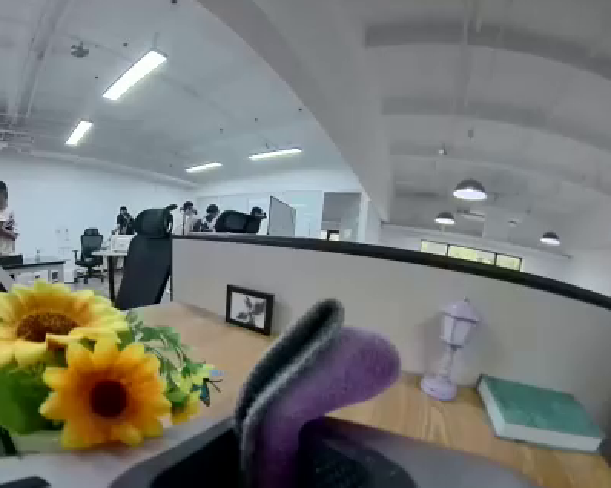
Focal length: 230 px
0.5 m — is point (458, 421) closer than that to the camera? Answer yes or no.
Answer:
yes
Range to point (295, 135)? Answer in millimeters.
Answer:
approximately 4787 mm
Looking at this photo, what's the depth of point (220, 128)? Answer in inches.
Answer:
approximately 180.7 in
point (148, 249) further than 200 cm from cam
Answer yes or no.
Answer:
no
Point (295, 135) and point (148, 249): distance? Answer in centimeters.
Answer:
approximately 445.0 cm
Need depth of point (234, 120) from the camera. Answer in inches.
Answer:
approximately 172.9 in
